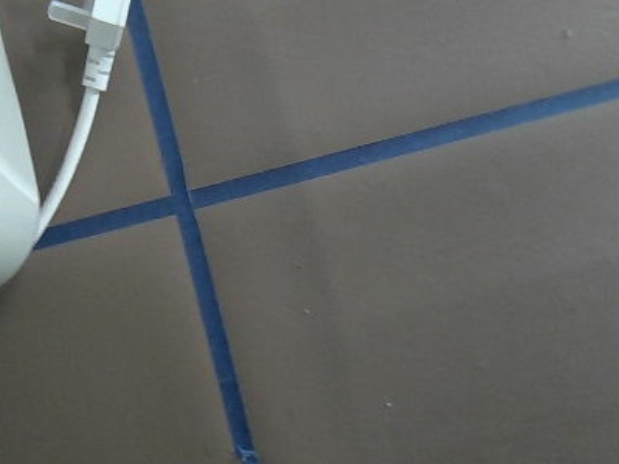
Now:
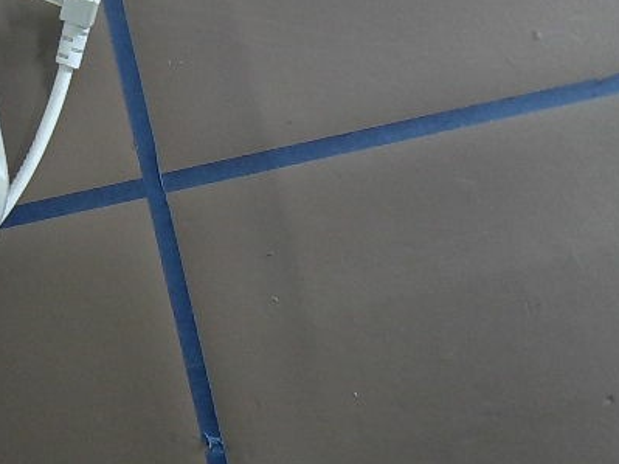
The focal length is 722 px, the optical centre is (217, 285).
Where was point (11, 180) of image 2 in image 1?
[42, 204]
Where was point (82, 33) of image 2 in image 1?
[108, 55]
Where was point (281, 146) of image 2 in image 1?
[307, 159]
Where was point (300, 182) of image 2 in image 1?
[327, 194]
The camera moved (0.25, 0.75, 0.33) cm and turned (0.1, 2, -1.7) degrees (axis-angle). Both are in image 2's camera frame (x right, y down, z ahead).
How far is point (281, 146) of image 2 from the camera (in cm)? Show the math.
Match in image 1: (307, 159)
Lens distortion: small
Without the rotation = (307, 159) rotated by (-0.1, -2, 1.7) degrees = (285, 163)
Shift in y = 163 - 146 = 17 px
Pixels from centre = 163 - 285 = -122 px
Depth = (focal length * move down - pixels from centre * move ahead) / shift = (722 * 0.75 - (-122) * 0.33) / 17 = (541.5 - (-40.26)) / 17 = 581.76 / 17 = 34.2 cm
